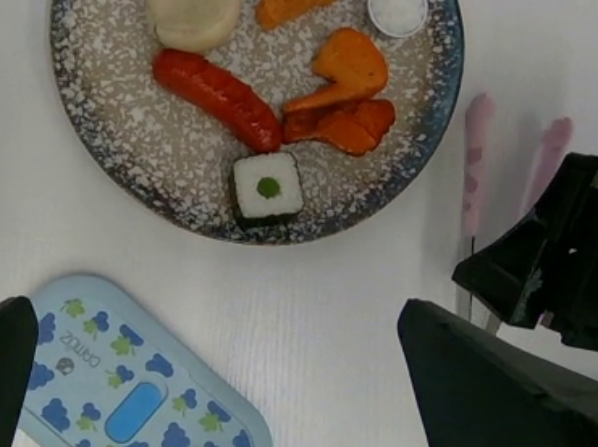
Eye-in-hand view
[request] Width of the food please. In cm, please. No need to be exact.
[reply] About 3 centimeters.
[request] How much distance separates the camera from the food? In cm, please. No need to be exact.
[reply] About 38 centimeters.
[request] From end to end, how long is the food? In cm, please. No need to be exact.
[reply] About 9 centimeters.
